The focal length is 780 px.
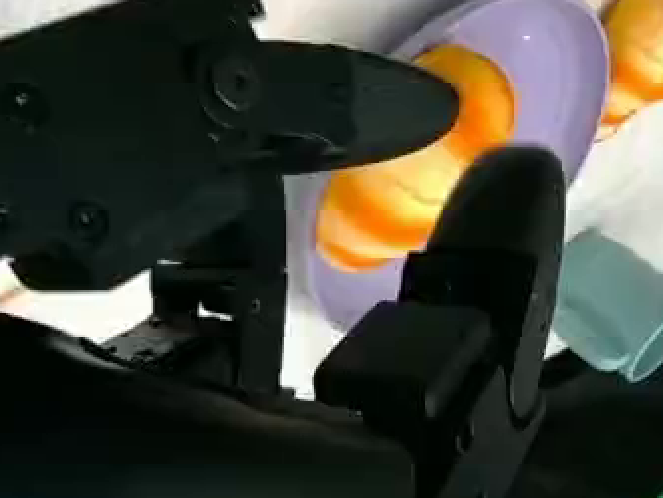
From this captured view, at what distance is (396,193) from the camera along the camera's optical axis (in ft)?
1.016

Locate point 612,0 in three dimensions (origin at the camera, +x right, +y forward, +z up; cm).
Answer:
(15.0, 40.6, 13.3)

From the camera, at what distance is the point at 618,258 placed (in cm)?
54.4

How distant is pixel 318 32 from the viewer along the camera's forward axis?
30.3 centimetres

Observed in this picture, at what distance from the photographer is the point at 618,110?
41.5 centimetres

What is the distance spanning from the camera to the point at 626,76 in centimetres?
40.2

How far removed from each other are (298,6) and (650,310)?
1.125ft

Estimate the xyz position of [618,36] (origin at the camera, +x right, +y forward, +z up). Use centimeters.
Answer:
(15.1, 39.8, 11.2)

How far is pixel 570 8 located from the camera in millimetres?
347

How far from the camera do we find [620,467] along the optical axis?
3.195ft

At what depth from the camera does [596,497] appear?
3.111 ft

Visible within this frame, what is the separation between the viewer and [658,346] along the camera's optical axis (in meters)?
0.545

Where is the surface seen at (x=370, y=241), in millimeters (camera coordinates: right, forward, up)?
(17, 327, 3)
